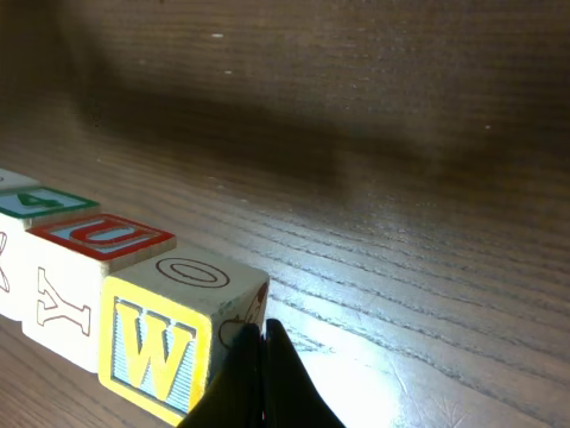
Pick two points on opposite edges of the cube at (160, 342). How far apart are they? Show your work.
Physical size ≈ 4.2 cm
Edges: (128, 400), (211, 254)
Size in the image = √((211 - 128)² + (400 - 254)²) = 168 px
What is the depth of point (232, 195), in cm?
17.8
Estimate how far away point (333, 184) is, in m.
0.16
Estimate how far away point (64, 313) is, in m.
0.10
